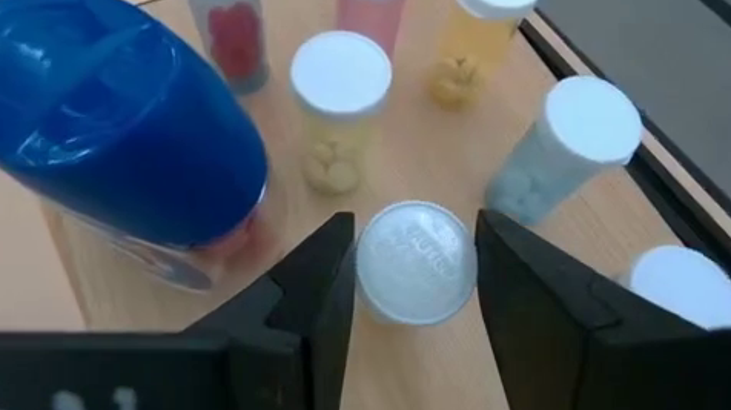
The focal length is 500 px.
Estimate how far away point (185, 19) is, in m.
0.21
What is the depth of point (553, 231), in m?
0.18
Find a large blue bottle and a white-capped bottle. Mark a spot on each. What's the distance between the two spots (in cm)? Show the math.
Large blue bottle: at (99, 122), depth ≈ 8.7 cm
White-capped bottle: at (415, 260), depth ≈ 10.9 cm
Offset in the image plane ≈ 6.5 cm
Depth offset = 10.9 - 8.7 = 2.2 cm
Straight-line distance = √(offset in the image plane² + depth offset²) = √(6.5² + 2.2²) = 6.9 cm
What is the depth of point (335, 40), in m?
0.14
